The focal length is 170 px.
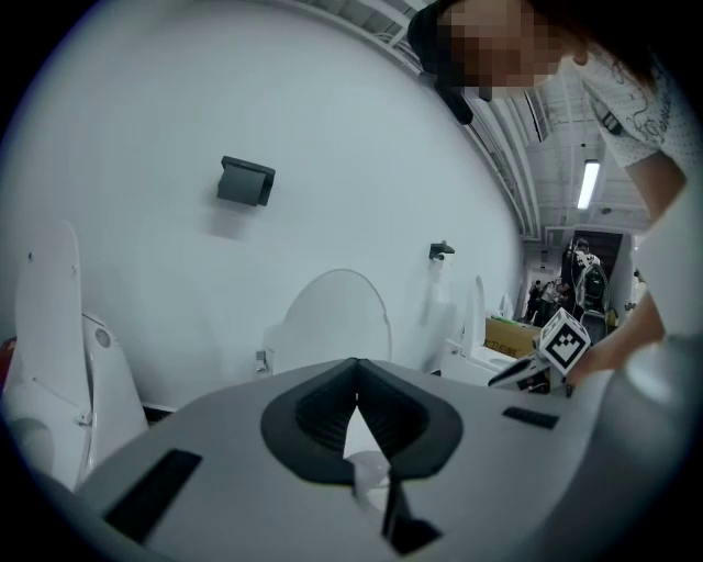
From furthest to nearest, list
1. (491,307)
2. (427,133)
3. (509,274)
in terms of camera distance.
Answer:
(509,274)
(491,307)
(427,133)

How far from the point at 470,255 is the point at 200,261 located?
1.856 meters

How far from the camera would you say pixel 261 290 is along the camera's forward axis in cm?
56.1

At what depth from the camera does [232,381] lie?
0.523 metres

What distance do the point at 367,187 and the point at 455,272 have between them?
3.249 feet

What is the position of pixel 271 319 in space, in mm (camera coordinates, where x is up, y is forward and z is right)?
(-154, 590, -316)

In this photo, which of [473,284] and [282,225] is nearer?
[282,225]

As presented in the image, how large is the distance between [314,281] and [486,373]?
3.605ft

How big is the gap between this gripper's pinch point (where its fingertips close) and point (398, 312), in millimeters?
869

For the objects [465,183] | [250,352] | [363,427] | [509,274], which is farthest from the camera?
[509,274]

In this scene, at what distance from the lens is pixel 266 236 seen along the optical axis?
0.547 metres

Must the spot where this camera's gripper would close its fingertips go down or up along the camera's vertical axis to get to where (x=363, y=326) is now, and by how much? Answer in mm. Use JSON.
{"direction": "down", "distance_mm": 81}

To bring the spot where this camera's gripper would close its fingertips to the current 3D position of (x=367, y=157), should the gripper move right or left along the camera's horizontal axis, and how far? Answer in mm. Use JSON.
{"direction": "right", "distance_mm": 57}

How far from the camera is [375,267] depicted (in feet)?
2.639

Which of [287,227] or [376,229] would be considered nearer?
[287,227]

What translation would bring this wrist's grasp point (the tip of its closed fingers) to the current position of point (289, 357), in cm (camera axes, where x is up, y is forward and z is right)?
(-12.6, 23.9, -15.7)

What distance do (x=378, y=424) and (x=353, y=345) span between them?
15.00 inches

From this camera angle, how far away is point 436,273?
1087 mm

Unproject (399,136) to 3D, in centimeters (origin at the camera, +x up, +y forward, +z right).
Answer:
(85.8, 78.7, 26.9)

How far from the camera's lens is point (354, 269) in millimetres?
745

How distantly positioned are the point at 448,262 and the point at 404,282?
0.346 m

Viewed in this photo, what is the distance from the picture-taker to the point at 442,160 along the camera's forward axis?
101.6cm

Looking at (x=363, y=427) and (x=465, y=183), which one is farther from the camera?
(x=465, y=183)

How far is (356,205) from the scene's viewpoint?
0.710m

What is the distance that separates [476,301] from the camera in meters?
1.046

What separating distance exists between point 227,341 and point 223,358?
76 millimetres

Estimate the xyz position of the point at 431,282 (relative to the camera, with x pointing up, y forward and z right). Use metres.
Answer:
(-0.017, 1.065, 0.523)
